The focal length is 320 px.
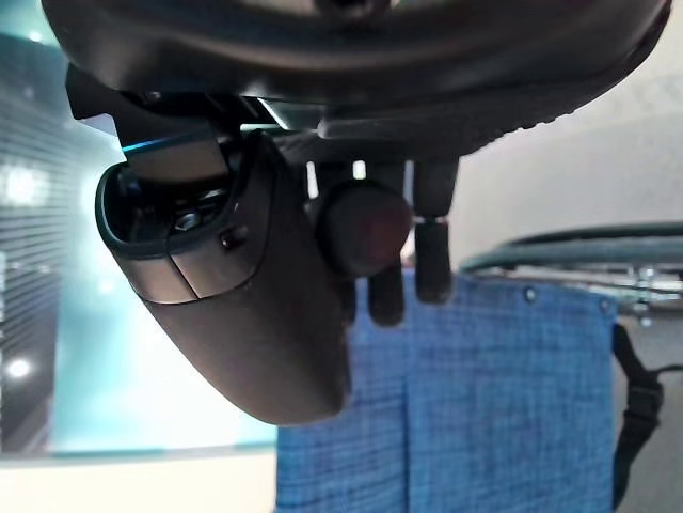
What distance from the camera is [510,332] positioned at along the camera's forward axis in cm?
30.0

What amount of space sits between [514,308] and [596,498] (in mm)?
217

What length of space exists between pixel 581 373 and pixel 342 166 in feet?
1.20

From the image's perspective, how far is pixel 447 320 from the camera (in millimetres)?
275

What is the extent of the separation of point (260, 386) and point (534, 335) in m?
0.32

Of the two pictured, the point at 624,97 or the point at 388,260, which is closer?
the point at 388,260

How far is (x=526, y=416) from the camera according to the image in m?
0.30

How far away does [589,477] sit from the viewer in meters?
0.32

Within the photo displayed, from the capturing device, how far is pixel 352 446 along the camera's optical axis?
233mm

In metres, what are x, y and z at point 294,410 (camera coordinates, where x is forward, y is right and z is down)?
(0.074, -0.011, 0.033)

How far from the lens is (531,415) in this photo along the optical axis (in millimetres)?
300

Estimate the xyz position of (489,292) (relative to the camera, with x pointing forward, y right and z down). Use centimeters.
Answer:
(29.5, 13.9, 2.3)

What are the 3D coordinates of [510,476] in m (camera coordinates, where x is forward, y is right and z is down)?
(0.282, 0.152, 0.185)

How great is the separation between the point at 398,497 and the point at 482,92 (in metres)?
0.28

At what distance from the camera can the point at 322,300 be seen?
7.2 cm

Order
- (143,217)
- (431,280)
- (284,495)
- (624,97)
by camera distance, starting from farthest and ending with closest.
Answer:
(624,97) > (284,495) > (431,280) > (143,217)

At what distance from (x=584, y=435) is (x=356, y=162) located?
15.28 inches

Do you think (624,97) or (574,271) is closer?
(574,271)

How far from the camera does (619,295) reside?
369 millimetres

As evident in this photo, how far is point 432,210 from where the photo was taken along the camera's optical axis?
5.05 inches

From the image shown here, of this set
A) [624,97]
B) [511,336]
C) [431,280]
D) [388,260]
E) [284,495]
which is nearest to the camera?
[388,260]

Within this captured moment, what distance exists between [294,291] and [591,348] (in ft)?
1.30

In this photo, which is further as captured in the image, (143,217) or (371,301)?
(371,301)
